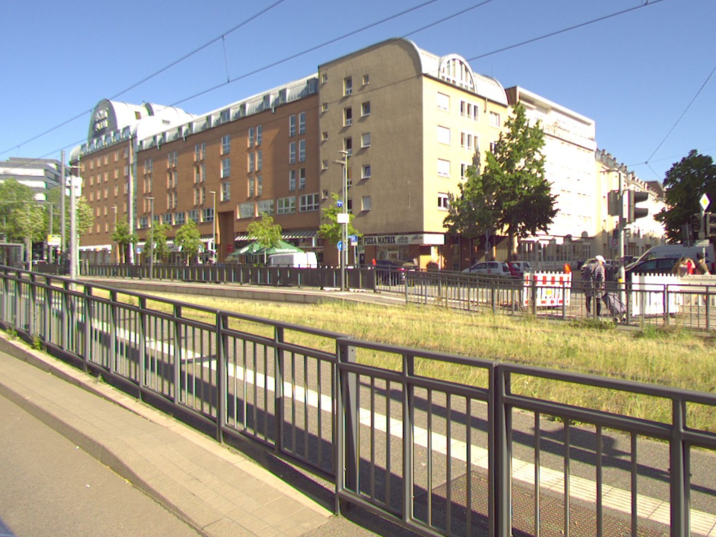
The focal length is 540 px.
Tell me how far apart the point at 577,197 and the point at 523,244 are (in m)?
14.2

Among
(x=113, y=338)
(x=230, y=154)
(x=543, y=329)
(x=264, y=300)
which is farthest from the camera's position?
(x=230, y=154)

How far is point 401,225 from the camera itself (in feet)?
145

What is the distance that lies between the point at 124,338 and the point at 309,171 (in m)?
46.9

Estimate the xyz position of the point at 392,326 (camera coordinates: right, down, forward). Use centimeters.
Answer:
(78, 125, 1207)

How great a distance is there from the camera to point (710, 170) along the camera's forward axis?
163 feet

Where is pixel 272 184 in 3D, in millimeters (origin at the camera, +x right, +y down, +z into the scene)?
(-9103, -8751, 58548)

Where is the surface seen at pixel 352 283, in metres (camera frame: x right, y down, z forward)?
(-0.19, 0.50, 19.43)

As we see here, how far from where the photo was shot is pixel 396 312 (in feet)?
46.1

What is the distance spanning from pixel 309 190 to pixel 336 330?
143 feet

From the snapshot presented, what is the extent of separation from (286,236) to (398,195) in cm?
1669

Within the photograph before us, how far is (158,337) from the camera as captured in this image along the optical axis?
324 inches

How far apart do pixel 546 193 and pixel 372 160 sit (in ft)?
49.4

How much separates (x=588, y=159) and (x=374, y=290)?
58409 mm

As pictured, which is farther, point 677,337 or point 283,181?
point 283,181

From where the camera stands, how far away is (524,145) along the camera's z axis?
140 feet

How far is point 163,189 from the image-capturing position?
77827mm

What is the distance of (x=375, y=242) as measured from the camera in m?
46.4

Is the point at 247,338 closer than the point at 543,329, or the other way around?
the point at 247,338

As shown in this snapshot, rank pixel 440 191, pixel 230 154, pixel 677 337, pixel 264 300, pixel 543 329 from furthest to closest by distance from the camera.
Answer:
1. pixel 230 154
2. pixel 440 191
3. pixel 264 300
4. pixel 543 329
5. pixel 677 337

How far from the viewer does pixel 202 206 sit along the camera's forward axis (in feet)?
230

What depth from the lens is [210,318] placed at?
14005 millimetres

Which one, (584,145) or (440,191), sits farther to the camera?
(584,145)
